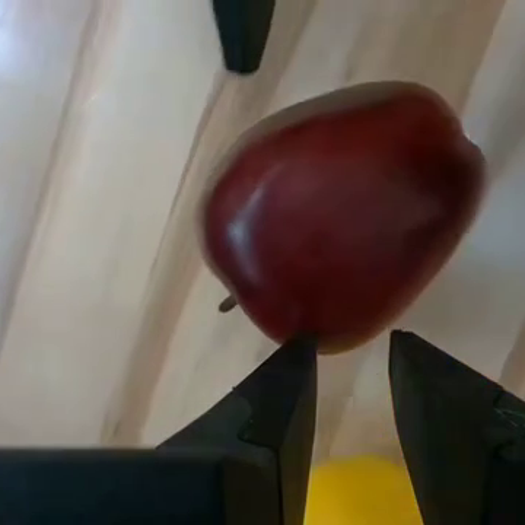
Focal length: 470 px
Operator: How much is the width of the apple, in inches? Format: JSON
Robot: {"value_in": 2.8}
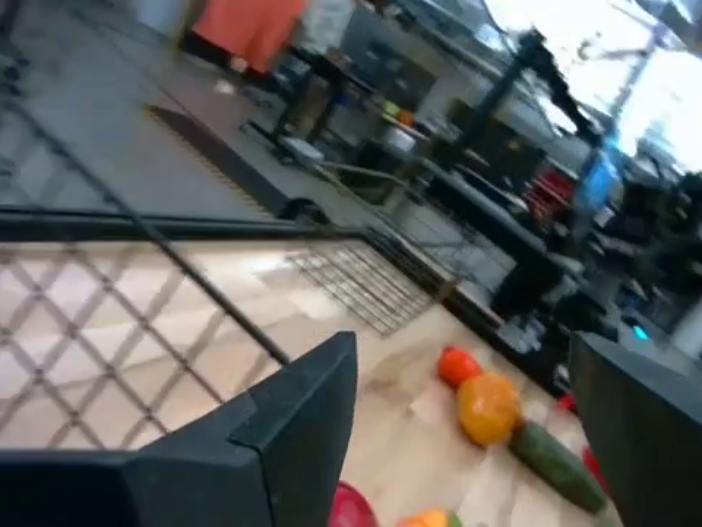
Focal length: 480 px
Operator: How much is the width of the orange tomato seen at (487, 395), in inches? Format: JSON
Robot: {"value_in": 2.5}
